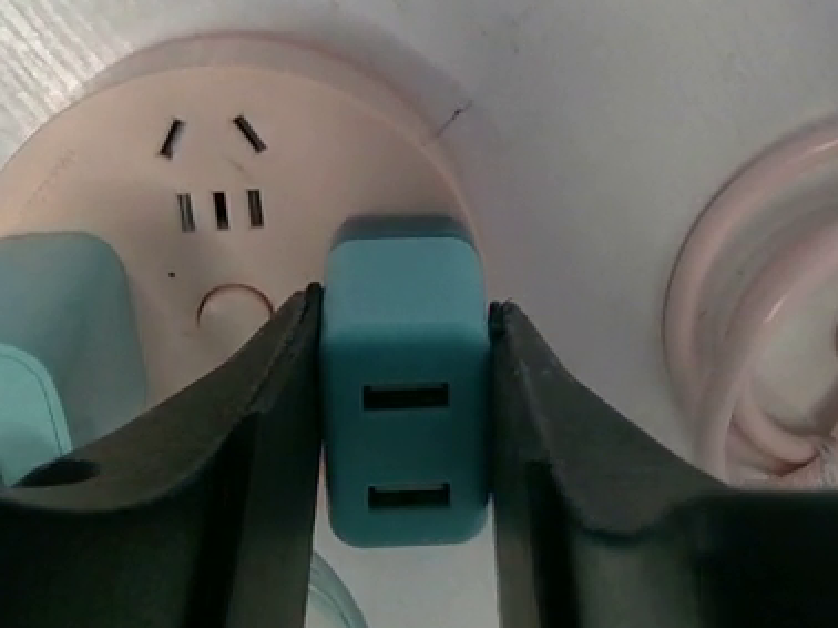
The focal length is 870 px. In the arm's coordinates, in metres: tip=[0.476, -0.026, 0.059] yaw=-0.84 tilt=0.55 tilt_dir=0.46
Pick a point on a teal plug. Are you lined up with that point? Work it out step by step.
Teal plug: pixel (16, 369)
Going straight down, the gripper lands at: (414, 317)
Offset right in the image ~ -0.062 m
Offset up in the image ~ 0.000 m
Image right, in the arm's axes = (cos(yaw), sin(yaw)) = (cos(-0.84), sin(-0.84)) = (0.667, -0.745)
Image up, in the arm's axes = (-sin(yaw), cos(yaw)) = (0.745, 0.667)
Move = offset right * image right + offset up * image up = -0.062 * (0.667, -0.745) + 0.000 * (0.745, 0.667) = (-0.041, 0.046) m
New position = tip + move = (0.476, -0.026) + (-0.041, 0.046) = (0.435, 0.020) m
Length of the move = sqrt((-0.041)**2 + 0.046**2) = 0.062 m
Lined up (within 0.02 m)? 0.062 >= 0.02, so no
